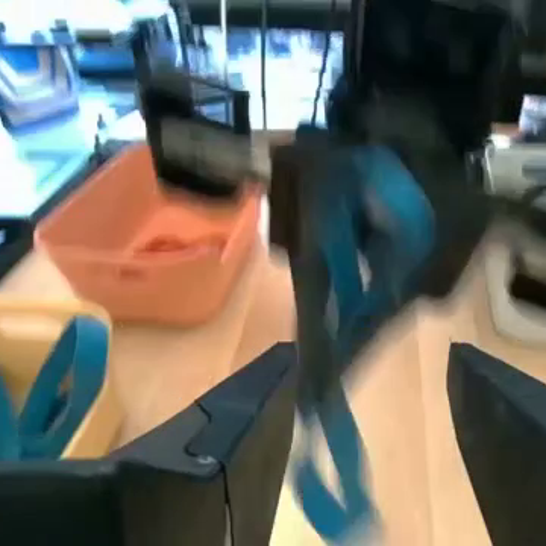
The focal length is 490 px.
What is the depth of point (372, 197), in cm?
15.3
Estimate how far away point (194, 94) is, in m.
0.170
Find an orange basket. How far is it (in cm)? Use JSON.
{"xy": [147, 267], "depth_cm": 35.4}
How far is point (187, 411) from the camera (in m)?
0.070
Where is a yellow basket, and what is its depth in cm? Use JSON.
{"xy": [2, 331], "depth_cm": 32.1}
